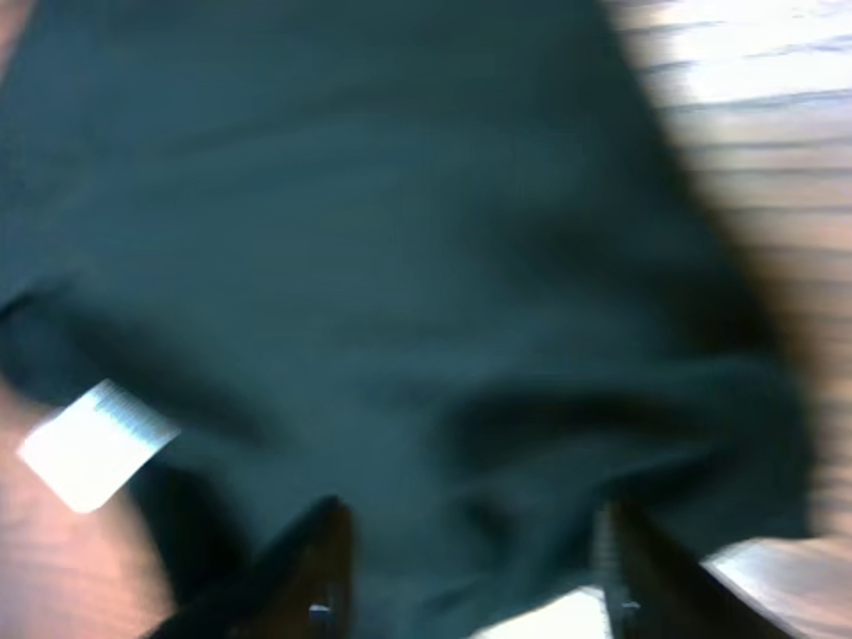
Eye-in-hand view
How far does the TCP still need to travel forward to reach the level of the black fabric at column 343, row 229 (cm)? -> 10.9 centimetres
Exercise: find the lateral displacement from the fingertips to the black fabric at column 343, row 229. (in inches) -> 1.7 inches to the left
